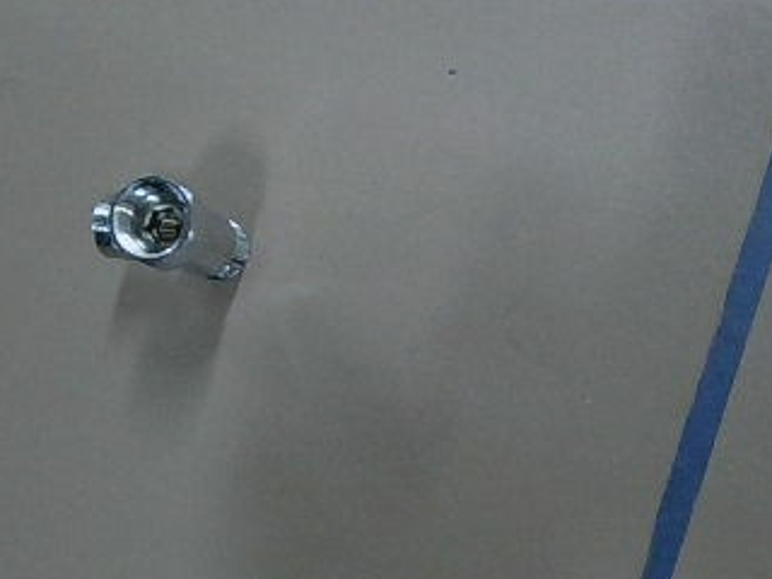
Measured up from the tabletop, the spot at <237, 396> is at 0.0 cm.
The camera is 35.2 cm above the tabletop.
